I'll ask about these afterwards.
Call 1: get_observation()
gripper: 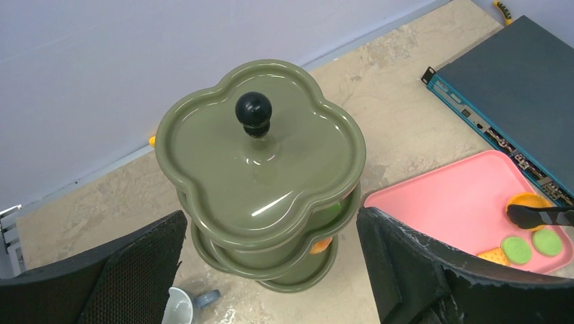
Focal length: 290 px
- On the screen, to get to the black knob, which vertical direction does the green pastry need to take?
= up
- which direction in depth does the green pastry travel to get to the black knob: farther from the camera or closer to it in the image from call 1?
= closer
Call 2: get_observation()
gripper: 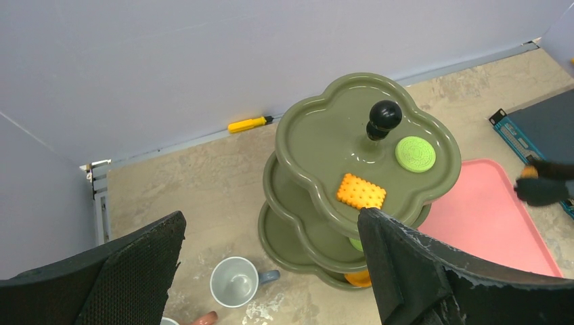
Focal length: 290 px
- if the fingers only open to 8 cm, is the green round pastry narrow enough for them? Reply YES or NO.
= YES
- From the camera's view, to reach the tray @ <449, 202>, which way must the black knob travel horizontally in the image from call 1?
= right
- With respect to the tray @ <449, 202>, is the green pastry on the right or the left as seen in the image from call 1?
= right
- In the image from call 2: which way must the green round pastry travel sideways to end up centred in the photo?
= left
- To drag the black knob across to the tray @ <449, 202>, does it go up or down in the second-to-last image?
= down
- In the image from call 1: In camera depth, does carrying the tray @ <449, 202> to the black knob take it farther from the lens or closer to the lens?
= closer
